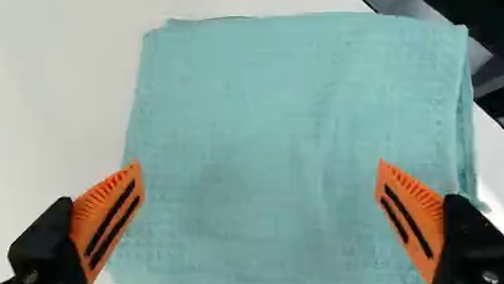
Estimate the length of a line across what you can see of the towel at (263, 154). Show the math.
Actual size ≈ 25.3 cm
Edge pixels: (126, 134), (475, 185)
Apparent size = √((475 - 126)² + (185 - 134)²) = 353 px
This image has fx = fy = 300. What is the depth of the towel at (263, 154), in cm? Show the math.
Depth = focal length · actual size / apparent size = 300 · 25.3 / 353 = 21.5 cm
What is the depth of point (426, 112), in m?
0.190
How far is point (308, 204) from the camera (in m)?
0.200
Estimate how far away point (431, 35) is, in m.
0.196
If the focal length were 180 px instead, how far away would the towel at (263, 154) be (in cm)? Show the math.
Depth = focal length · actual size / apparent size = 180 · 25.3 / 353 = 12.9 cm
